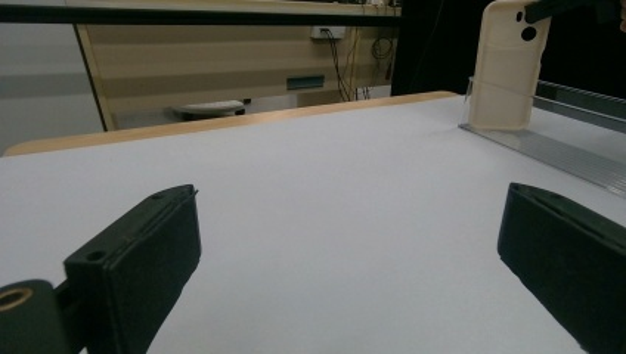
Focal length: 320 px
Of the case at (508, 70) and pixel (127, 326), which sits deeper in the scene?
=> the case at (508, 70)
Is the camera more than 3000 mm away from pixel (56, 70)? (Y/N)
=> N
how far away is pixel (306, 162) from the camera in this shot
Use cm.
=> 35.6 cm
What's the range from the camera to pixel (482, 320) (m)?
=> 0.190 m
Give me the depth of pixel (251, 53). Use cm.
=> 142.7 cm
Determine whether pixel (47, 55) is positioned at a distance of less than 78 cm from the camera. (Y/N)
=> N
